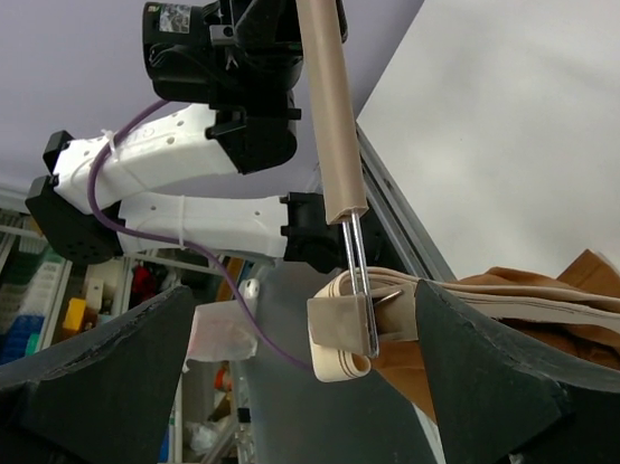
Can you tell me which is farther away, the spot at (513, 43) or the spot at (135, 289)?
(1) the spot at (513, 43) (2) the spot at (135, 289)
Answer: 2
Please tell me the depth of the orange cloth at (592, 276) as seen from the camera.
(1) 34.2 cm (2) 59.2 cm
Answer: 1
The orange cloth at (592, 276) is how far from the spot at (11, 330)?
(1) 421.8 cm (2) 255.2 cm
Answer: 2
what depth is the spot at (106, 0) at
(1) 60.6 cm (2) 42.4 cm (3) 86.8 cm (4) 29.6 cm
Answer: 1
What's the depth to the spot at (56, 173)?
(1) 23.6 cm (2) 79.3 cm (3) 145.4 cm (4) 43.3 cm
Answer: 4
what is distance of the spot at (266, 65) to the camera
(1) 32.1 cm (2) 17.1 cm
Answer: 1
